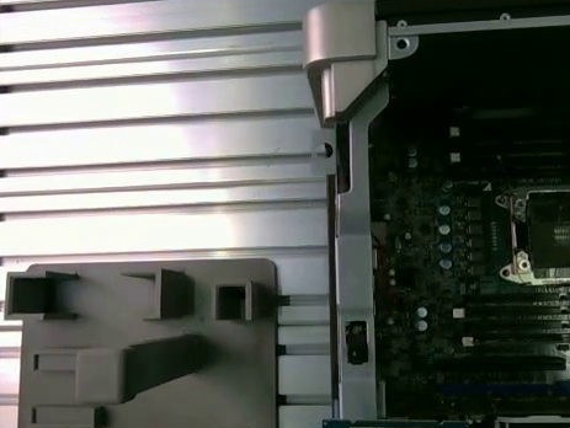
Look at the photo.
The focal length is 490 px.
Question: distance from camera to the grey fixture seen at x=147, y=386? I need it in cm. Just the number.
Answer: 28.7

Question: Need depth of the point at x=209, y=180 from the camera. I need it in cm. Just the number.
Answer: 41.6

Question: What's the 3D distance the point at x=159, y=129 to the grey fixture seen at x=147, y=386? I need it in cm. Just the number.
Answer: 23.0

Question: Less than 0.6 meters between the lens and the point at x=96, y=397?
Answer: yep

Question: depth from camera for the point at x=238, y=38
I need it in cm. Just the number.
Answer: 43.9

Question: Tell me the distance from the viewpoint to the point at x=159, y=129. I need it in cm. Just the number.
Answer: 43.5

